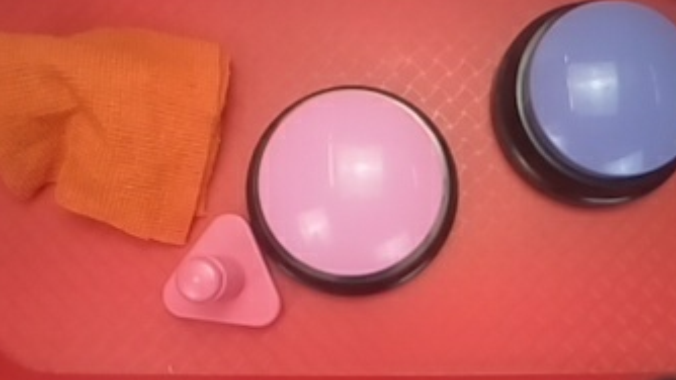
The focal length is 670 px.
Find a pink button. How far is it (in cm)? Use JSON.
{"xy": [355, 174], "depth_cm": 25.3}
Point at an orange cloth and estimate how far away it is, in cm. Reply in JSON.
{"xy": [106, 114], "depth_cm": 25.3}
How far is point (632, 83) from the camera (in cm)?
25.8
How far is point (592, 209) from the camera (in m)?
0.287
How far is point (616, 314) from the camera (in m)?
0.285
